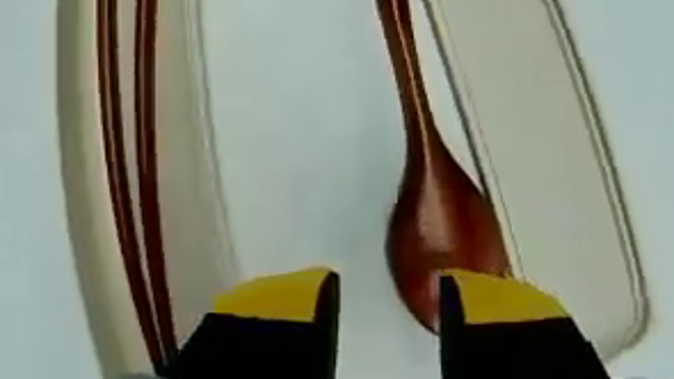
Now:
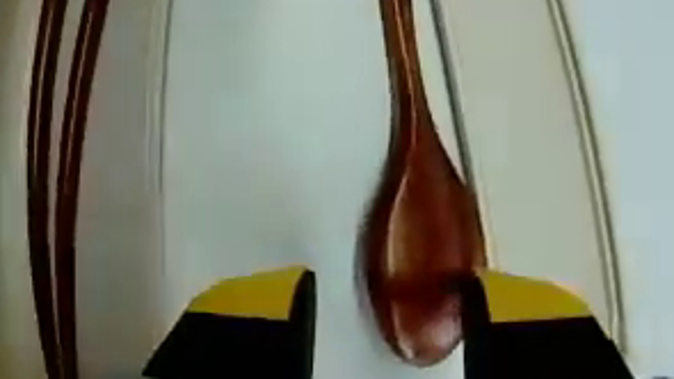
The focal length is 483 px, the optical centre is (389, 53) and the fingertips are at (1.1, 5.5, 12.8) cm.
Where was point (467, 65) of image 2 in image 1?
[470, 75]
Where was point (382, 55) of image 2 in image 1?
[393, 80]
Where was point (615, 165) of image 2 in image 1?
[623, 139]
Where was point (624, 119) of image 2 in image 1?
[629, 94]
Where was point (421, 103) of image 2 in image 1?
[429, 123]
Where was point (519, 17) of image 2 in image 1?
[516, 18]
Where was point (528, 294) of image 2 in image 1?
[504, 295]
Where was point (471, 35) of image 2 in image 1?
[472, 43]
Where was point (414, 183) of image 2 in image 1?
[427, 192]
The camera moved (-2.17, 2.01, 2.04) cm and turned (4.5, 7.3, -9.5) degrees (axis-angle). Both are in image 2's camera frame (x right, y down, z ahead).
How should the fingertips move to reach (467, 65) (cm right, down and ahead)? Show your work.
In image 1: (470, 75)
Lens distortion: small
With the camera's turn undone = (470, 75) rotated by (-4.5, -7.3, 9.5) degrees = (401, 121)
Disparity in x = 401 - 467 = -66 px
Pixels from centre = 401 - 389 = 12 px
Depth = (focal length * move right - pixels from centre * move ahead) / disparity = (483 * (-2.17) - 12 * 2.04) / (-66) = (-1048.11 - 24.48) / (-66) = -1072.59 / (-66) = 16.3 cm
Right of the camera = (x - centre x) * depth / focal length = (467 - 389) * 16.3 / 483 = 2.6 cm
Down from the camera = (y - centre y) * depth / focal length = (65 - 53) * 16.3 / 483 = 0.4 cm
Offset = (right, down, depth) - fingertips = (2.6, 0.4, 16.3) - (1.1, 5.5, 12.8) = (1.5, -5.1, 3.5) cm
Between the fingers? no
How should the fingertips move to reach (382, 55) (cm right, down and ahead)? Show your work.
In image 1: (393, 80)
Lens distortion: small
With the camera's turn undone = (393, 80) rotated by (-4.5, -7.3, 9.5) degrees = (323, 114)
Disparity in x = 323 - 382 = -59 px
Pixels from centre = 323 - 389 = -66 px
Depth = (focal length * move right - pixels from centre * move ahead) / disparity = (483 * (-2.17) - (-66) * 2.04) / (-59) = (-1048.11 - (-134.64)) / (-59) = -913.47 / (-59) = 15.5 cm
Right of the camera = (x - centre x) * depth / focal length = (382 - 389) * 15.5 / 483 = -0.2 cm
Down from the camera = (y - centre y) * depth / focal length = (55 - 53) * 15.5 / 483 = 0.1 cm
Offset = (right, down, depth) - fingertips = (-0.2, 0.1, 15.5) - (1.1, 5.5, 12.8) = (-1.3, -5.4, 2.7) cm
Between the fingers? no
